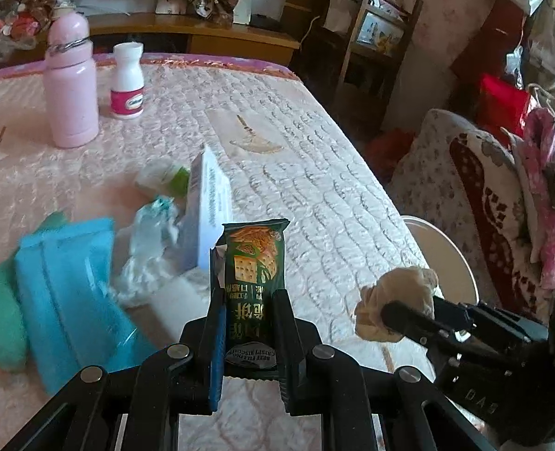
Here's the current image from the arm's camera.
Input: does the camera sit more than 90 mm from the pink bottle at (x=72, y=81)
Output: Yes.
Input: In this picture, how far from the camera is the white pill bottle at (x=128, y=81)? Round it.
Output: 31 cm, roughly.
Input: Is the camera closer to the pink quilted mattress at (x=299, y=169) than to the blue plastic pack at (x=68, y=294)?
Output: No.
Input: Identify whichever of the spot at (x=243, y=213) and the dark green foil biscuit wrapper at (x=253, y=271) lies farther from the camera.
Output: I'd go with the spot at (x=243, y=213).
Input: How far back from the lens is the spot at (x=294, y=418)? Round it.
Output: That's 17 cm.
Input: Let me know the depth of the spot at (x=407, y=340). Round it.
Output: Close to 24 cm.
